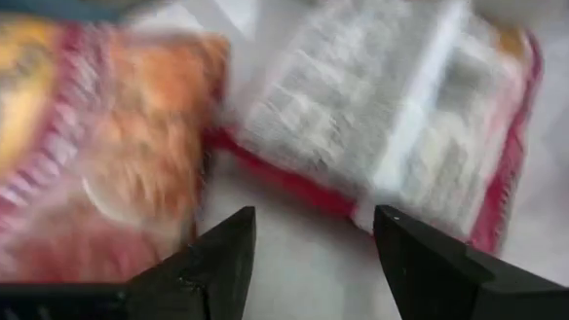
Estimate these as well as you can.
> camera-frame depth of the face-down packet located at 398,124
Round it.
11 cm
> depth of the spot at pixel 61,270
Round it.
8 cm
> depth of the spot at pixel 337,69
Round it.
13 cm
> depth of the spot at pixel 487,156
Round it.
12 cm
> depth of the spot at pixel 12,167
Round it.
9 cm
